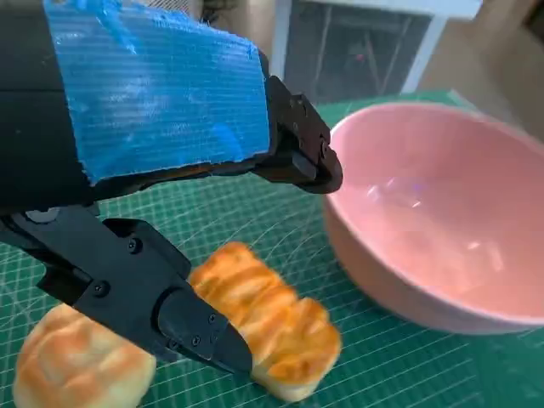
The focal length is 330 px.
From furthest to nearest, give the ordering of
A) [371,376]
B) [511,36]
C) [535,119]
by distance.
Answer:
[511,36], [535,119], [371,376]

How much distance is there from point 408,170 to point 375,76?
1.114 meters

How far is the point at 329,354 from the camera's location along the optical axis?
0.198m

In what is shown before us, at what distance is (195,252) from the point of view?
11.16 inches

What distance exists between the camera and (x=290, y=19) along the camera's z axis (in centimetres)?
116.3

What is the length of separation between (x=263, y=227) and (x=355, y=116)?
0.409 ft

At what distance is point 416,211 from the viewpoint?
325mm

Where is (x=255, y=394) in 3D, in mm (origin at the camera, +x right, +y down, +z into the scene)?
(-10, 123, 215)

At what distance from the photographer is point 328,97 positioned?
1.393m

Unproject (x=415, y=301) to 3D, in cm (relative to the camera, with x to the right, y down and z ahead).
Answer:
(7.8, 5.2, 18.0)

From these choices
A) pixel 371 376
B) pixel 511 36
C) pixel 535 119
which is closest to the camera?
pixel 371 376

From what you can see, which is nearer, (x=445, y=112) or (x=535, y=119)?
(x=445, y=112)

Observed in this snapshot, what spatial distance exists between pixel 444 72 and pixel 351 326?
2.151 meters

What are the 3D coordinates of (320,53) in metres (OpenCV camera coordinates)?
(0.185, -0.578, 1.253)

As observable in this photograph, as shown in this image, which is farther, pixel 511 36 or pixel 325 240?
pixel 511 36

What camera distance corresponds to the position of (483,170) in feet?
0.968

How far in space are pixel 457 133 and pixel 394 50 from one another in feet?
3.536

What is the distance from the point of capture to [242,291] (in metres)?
0.220

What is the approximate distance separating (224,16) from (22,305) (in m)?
2.141

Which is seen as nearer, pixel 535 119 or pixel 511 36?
pixel 535 119

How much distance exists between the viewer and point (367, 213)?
31.7cm

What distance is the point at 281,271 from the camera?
27.8 cm

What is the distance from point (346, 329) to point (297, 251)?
3.01 inches
